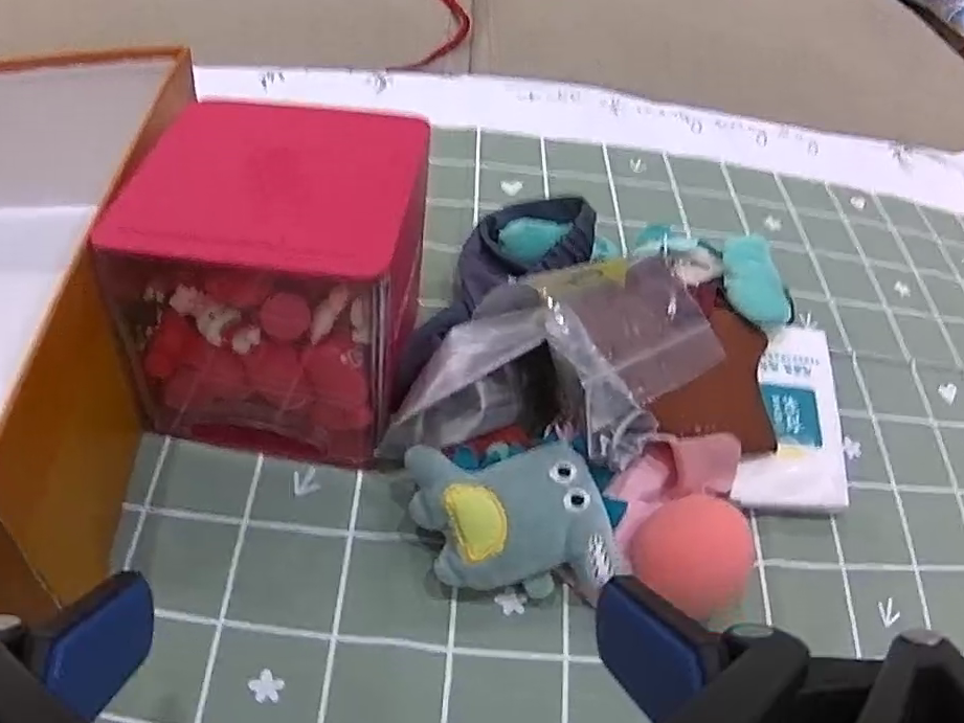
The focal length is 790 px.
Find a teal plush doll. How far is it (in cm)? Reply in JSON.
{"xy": [532, 514], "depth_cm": 30.6}
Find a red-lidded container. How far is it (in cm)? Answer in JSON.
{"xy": [259, 249], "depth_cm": 28.2}
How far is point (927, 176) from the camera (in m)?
0.562
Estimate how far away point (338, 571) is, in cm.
32.8
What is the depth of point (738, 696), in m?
0.074
